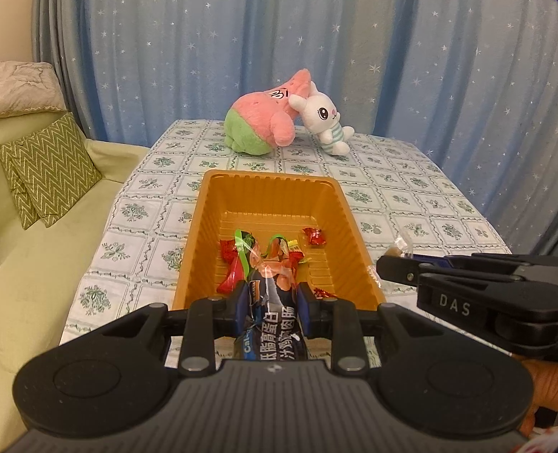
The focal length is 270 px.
<question>Can you measure the point at (478,280) to the point at (351,172)? (Unit: cm)</question>
<answer>50.9 cm</answer>
<question>Figure out the depth difference between the point at (144,78) and the closer point at (351,172)
(Unit: cm)</question>
<answer>29.2 cm</answer>
<question>From the camera, how far is the point at (478,280)? (Unit: cm)</question>
<answer>10.7 cm</answer>
<question>what is the distance from camera to the point at (126,257) minus the distance to the point at (208,322)
(Unit: cm)</question>
<answer>25.4 cm</answer>
<question>Depth reading at the point at (205,178)? (Unit: cm)</question>
<answer>39.4 cm</answer>
<question>Depth estimate for the point at (94,184), please. (Unit: cm)</question>
<answer>99.3 cm</answer>
